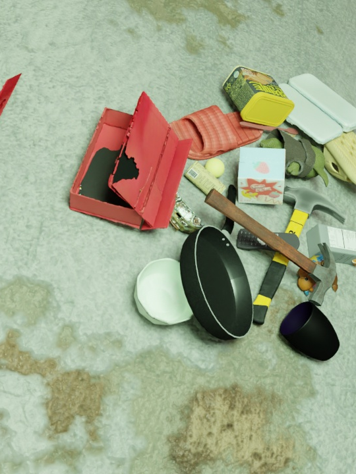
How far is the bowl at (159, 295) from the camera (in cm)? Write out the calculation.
Opposite edges: (153, 260), (171, 325)
True span parallel to the image plane ≈ 11.6 cm
Apparent span = √((171 - 153)² + (325 - 260)²) = 67 px
Focal length ≈ 600 px
Depth = focal length · true span / apparent span = 600 · 11.6 / 67 = 103.9 cm
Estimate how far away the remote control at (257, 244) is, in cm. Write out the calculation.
Opposite edges: (236, 238), (300, 244)
True span parallel to the image plane ≈ 12.6 cm
Apparent span = √((300 - 236)² + (244 - 238)²) = 64 px
Depth = focal length · true span / apparent span = 600 · 12.6 / 64 = 118.1 cm
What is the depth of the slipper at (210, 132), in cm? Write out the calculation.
Opposite edges: (188, 157), (262, 130)
True span parallel to the image plane ≈ 16.5 cm
Apparent span = √((262 - 188)² + (157 - 130)²) = 79 px
Depth = focal length · true span / apparent span = 600 · 16.5 / 79 = 125.3 cm
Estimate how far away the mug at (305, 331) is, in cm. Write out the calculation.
Opposite edges: (290, 310), (330, 358)
True span parallel to the image plane ≈ 12.1 cm
Apparent span = √((330 - 290)² + (358 - 310)²) = 62 px
Depth = focal length · true span / apparent span = 600 · 12.1 / 62 = 117.1 cm
